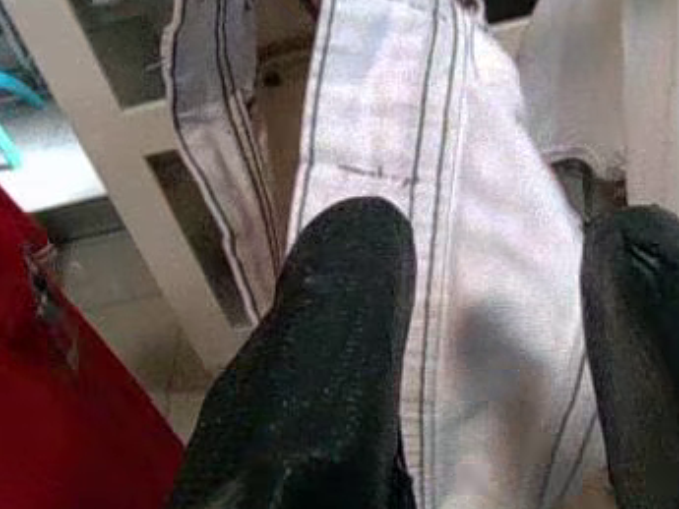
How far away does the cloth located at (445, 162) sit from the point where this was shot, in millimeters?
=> Roughly 153 mm from the viewpoint.
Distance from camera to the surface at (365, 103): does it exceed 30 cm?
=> No.
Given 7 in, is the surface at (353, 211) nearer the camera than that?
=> Yes.
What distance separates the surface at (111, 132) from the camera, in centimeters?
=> The depth is 87.0 cm.
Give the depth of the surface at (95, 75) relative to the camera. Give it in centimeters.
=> About 82.7 cm.
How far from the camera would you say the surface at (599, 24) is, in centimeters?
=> That's 39.8 cm.
